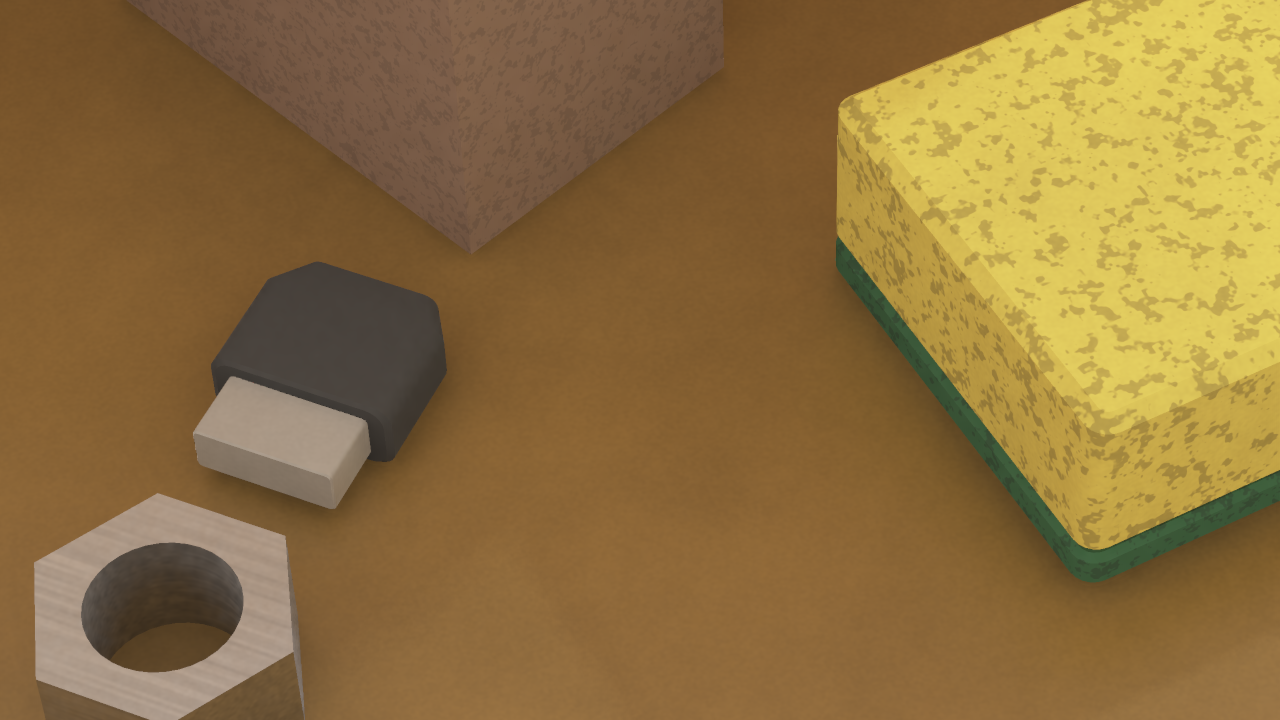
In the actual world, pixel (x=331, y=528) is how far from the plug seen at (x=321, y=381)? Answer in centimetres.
2.0
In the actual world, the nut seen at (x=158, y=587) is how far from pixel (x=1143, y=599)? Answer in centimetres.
12.8
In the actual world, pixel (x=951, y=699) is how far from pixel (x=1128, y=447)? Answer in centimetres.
4.0
